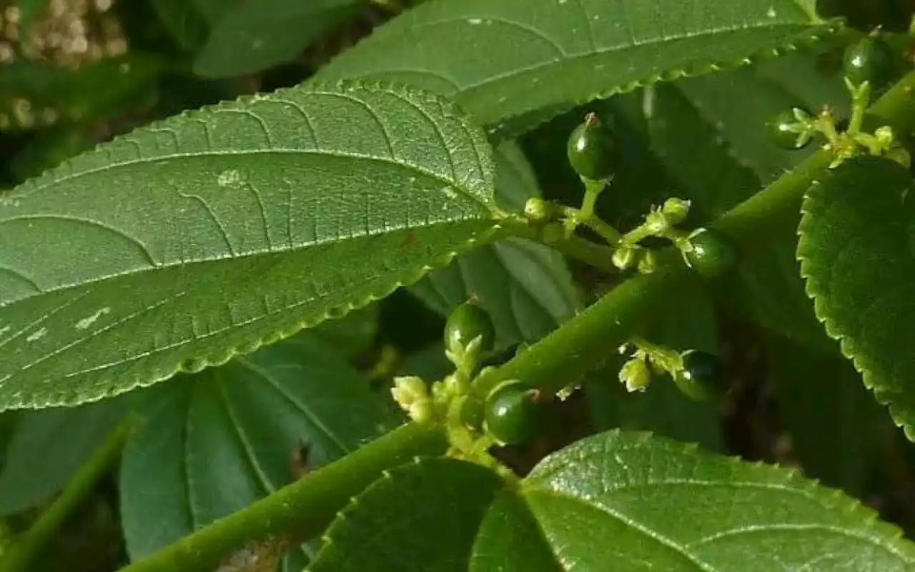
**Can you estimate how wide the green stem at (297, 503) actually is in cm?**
About 0.3 cm

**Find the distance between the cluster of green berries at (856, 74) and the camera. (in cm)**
About 12.2 cm

